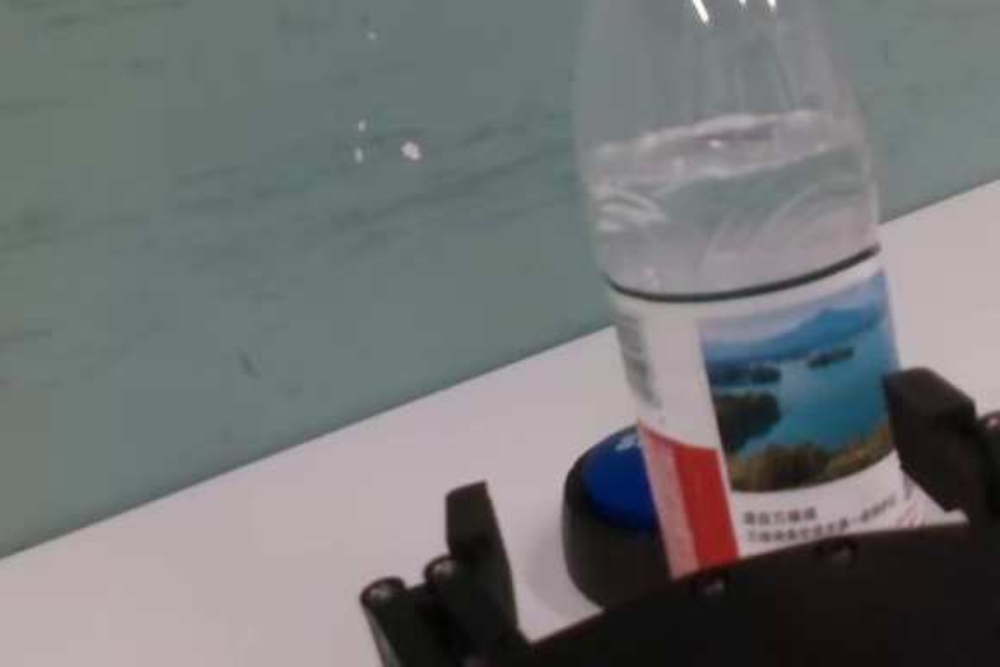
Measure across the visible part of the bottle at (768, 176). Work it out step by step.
True size ~ 5.9 cm
Edge pixels: (587, 210), (868, 158)
Size in pixels = sqrt((868 - 587)**2 + (210 - 158)**2) = 286 px
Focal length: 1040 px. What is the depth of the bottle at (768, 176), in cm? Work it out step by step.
Depth = focal length * true size / size in pixels = 1040 * 5.9 / 286 = 21.5 cm
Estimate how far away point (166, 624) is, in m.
0.387
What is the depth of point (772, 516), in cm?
22.9
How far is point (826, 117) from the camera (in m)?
0.212
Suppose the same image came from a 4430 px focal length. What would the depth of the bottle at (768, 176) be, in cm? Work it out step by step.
Depth = focal length * true size / size in pixels = 4430 * 5.9 / 286 = 91.4 cm
